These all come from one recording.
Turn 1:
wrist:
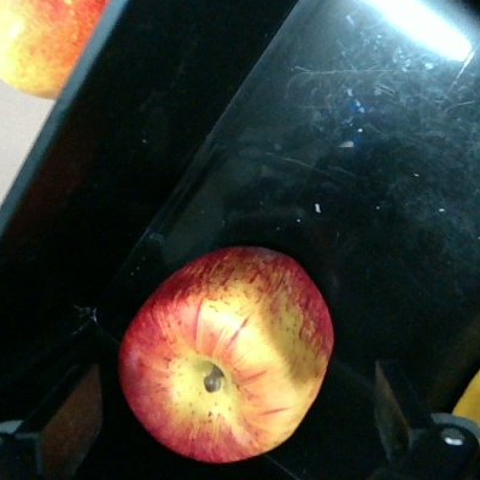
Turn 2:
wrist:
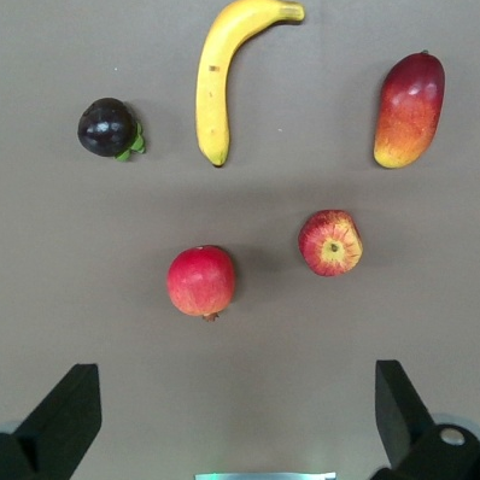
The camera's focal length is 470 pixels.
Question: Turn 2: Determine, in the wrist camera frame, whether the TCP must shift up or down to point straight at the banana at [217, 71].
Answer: Up.

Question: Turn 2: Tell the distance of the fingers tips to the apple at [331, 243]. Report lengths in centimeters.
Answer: 33.7 cm.

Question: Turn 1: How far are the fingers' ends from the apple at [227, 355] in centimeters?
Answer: 2.6 cm.

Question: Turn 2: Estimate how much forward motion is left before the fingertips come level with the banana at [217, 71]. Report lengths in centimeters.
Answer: 32.9 cm.

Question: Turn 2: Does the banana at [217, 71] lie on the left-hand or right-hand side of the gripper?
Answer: Left.

